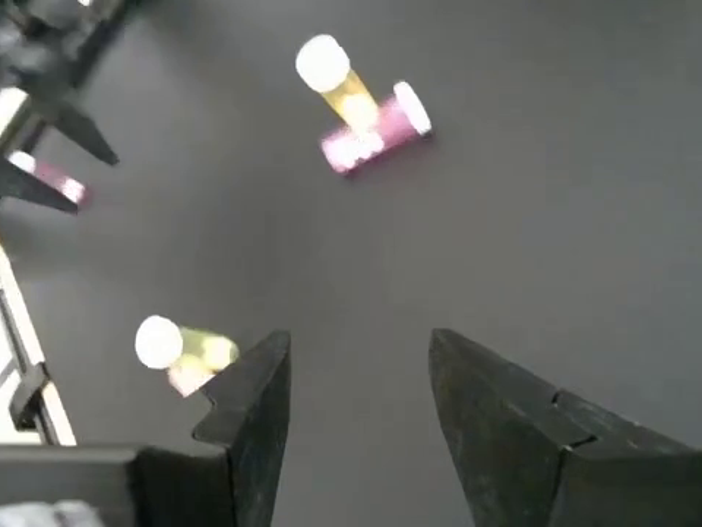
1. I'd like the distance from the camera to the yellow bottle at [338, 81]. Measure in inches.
10.4 in
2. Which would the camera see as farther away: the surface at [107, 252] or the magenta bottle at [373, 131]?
the surface at [107, 252]
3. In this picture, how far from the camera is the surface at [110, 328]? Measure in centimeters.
37.5 cm
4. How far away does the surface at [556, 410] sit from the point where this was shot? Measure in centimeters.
6.9 cm
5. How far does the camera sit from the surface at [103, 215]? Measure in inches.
16.8 in
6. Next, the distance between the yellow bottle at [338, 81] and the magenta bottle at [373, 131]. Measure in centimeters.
4.0 cm
